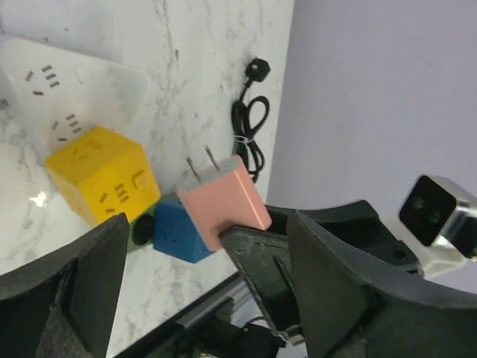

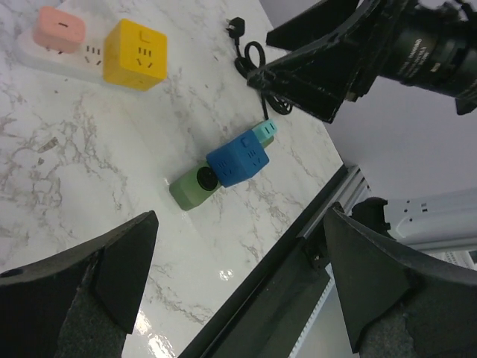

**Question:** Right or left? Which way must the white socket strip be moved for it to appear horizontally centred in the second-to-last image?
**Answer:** right

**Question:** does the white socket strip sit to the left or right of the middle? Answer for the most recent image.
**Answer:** left

